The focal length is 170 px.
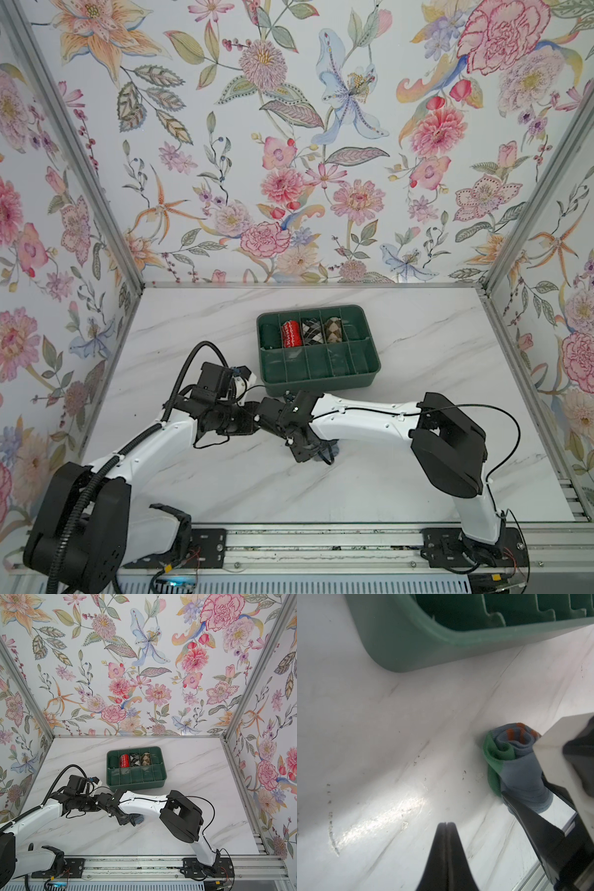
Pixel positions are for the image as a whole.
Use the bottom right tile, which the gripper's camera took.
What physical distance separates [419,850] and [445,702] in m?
0.133

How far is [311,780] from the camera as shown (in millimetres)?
111

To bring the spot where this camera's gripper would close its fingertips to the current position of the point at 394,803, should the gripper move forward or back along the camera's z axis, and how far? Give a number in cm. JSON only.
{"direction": "forward", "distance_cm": 4.6}

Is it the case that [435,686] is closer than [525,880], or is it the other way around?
[435,686]

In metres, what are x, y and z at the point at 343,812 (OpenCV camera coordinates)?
(-0.074, 0.047, 0.122)

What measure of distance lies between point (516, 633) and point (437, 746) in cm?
10.4

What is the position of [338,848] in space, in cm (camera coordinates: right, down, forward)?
(-7.7, 7.1, 12.2)

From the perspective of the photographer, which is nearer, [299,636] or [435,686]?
[299,636]

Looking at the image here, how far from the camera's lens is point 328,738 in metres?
0.114

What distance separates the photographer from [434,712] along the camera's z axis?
6.17 inches

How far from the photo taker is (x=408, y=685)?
0.141 meters

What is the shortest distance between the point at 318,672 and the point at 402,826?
125 millimetres

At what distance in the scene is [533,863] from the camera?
0.907 ft

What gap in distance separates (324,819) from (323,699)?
7.6cm

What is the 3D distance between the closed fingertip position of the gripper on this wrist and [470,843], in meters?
0.118

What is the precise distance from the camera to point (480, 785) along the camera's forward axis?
19.6 centimetres

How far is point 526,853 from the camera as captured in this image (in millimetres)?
261

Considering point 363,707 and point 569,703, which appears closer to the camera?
point 363,707

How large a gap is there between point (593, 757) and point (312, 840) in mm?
166

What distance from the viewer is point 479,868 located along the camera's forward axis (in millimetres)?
205

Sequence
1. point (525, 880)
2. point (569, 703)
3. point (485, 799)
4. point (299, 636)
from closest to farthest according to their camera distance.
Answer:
1. point (299, 636)
2. point (485, 799)
3. point (525, 880)
4. point (569, 703)

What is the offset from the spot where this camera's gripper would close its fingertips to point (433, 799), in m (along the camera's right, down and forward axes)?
(-0.012, 0.003, 0.067)

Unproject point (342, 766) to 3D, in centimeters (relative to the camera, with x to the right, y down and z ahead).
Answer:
(-7.3, 1.6, 11.9)

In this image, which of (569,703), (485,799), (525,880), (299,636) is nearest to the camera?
(299,636)

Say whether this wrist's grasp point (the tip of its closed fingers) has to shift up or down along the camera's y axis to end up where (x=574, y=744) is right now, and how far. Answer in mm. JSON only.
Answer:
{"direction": "up", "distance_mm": 48}

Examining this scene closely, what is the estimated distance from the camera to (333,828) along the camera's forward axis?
119mm
